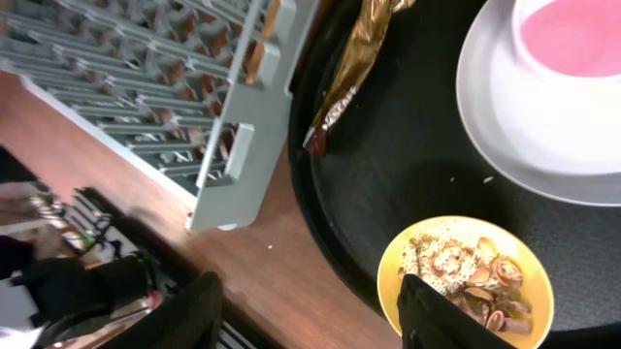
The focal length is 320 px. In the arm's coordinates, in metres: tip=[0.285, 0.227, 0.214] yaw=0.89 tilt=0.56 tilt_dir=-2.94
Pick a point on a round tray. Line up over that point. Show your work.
Round tray: at (402, 174)
Going straight down, the gripper lands at: (412, 195)
Error right in the image: about -0.011 m
Error up in the image: about 0.020 m
Image right, in the arm's axes = (cos(yaw), sin(yaw)) = (cos(0.89), sin(0.89)) = (0.629, 0.777)
Image up, in the arm's axes = (-sin(yaw), cos(yaw)) = (-0.777, 0.629)
Move = error right * image right + error up * image up = -0.011 * (0.629, 0.777) + 0.020 * (-0.777, 0.629) = (-0.022, 0.004) m
Target = tip + move = (0.285, 0.227) + (-0.022, 0.004) = (0.263, 0.231) m
Distance to move = sqrt((-0.022)^2 + 0.004^2) = 0.022 m
Lined up to begin with (within 0.02 m)? 0.022 >= 0.02, so no
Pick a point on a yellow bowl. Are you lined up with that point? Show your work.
Yellow bowl: at (471, 228)
Going straight down, the gripper lands at: (412, 195)
Error right in the image: about 0.049 m
Error up in the image: about -0.022 m
Image right, in the arm's axes = (cos(yaw), sin(yaw)) = (cos(0.89), sin(0.89)) = (0.629, 0.777)
Image up, in the arm's axes = (-sin(yaw), cos(yaw)) = (-0.777, 0.629)
Move = error right * image right + error up * image up = 0.049 * (0.629, 0.777) + (-0.022) * (-0.777, 0.629) = (0.048, 0.024) m
Target = tip + move = (0.285, 0.227) + (0.048, 0.024) = (0.333, 0.251) m
Distance to move = sqrt(0.048^2 + 0.024^2) = 0.054 m
Lined up (within 0.02 m)? 0.054 >= 0.02, so no
